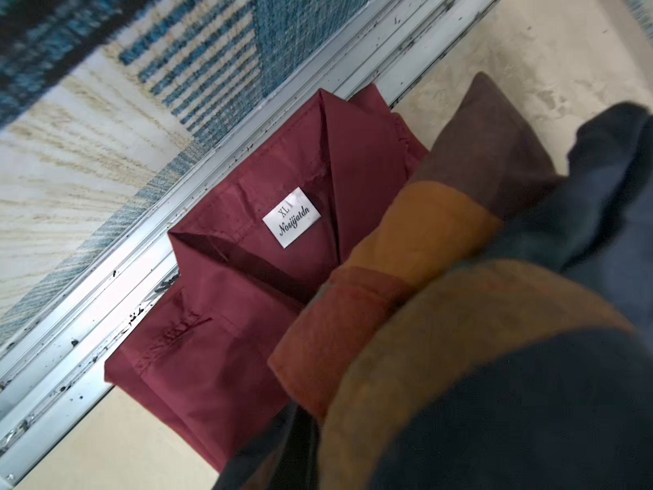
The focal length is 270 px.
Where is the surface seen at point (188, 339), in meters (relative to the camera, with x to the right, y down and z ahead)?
(-0.093, 0.059, 0.186)

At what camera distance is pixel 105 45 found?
101mm

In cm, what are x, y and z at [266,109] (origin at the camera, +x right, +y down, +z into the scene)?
(-5.5, -11.6, 24.6)

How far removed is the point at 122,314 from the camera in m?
0.228

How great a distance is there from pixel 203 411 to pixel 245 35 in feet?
0.739

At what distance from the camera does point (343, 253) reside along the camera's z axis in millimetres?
172

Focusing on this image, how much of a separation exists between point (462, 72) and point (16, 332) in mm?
424

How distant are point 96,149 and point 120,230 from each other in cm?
11.4

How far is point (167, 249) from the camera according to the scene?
0.237 metres

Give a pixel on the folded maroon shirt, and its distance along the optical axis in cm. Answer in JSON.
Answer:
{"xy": [244, 263], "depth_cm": 17.9}

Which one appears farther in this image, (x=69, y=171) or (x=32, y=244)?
(x=32, y=244)

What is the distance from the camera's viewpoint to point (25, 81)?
9.0 centimetres

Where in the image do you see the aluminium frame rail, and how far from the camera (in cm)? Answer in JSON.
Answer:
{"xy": [74, 297], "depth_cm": 23.4}

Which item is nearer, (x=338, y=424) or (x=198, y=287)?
(x=338, y=424)

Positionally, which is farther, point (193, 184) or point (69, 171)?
point (193, 184)

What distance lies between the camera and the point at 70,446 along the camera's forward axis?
0.195m

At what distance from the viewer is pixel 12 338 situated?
22.8 centimetres

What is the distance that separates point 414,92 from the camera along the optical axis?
0.219 metres

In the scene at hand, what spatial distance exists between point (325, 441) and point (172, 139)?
0.195 meters
